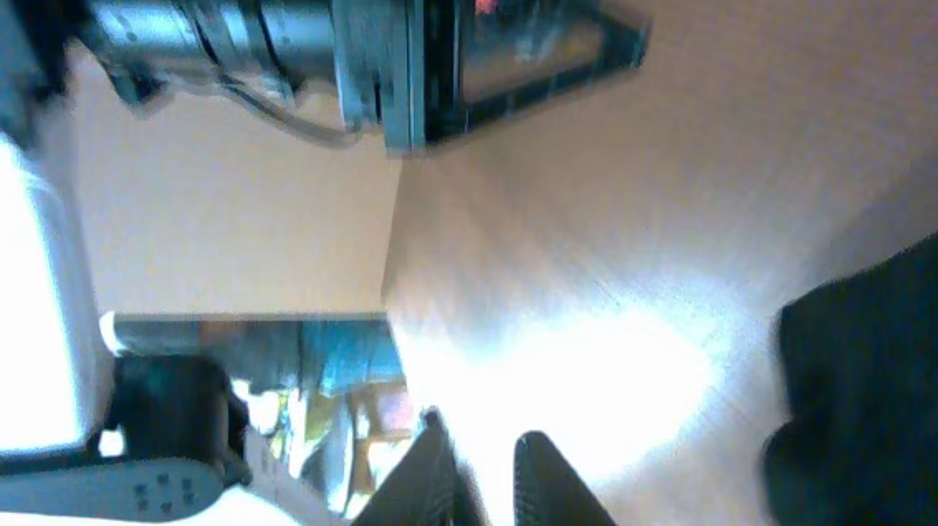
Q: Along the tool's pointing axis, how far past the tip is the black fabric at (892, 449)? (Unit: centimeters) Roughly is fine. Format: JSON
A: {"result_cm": 8}
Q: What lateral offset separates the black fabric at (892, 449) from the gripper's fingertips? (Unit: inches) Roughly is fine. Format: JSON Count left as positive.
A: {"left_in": -6}
